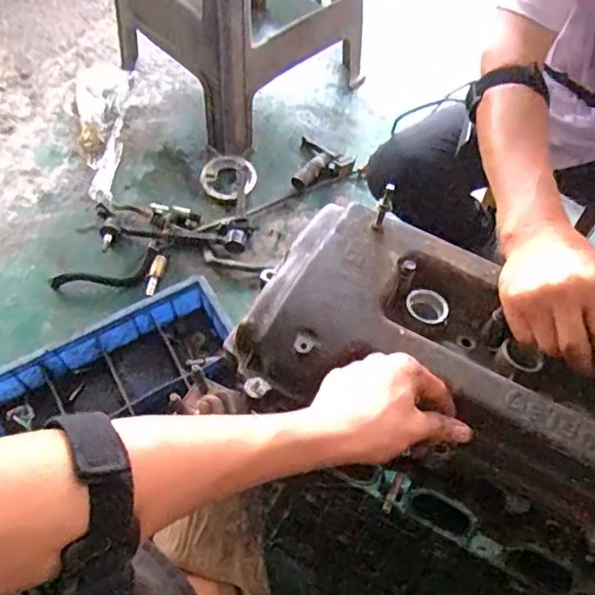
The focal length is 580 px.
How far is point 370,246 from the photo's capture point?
0.51 meters

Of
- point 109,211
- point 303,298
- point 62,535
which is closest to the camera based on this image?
point 62,535

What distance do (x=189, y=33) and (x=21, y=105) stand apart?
0.50 meters

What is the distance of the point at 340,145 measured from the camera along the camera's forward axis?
1.37 meters

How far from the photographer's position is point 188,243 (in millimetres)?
1196

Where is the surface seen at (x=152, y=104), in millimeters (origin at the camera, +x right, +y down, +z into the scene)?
(-356, -475, 1434)

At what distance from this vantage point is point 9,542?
22.0 centimetres

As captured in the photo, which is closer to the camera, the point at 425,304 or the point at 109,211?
the point at 425,304

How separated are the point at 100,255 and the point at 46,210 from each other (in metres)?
0.18

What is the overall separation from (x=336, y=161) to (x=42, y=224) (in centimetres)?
64.5

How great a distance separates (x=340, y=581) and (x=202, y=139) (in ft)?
3.34

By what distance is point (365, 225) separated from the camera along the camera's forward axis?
0.53 meters

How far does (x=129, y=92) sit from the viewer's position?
142.9 cm

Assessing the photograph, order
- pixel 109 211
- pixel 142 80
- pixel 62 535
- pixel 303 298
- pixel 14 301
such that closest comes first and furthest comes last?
pixel 62 535
pixel 303 298
pixel 14 301
pixel 109 211
pixel 142 80

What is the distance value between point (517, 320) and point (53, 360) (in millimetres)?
813

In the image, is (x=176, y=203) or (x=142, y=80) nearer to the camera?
(x=176, y=203)

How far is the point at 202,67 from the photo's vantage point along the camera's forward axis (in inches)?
49.48

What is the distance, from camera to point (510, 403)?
0.45 m

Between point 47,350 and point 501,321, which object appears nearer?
point 501,321

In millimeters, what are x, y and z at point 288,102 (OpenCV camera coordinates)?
(-23, -482, 1443)

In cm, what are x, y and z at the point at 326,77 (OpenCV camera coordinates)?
(7.4, -56.2, 149.3)

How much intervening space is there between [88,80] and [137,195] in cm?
42.4

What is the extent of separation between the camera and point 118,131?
54.31 inches
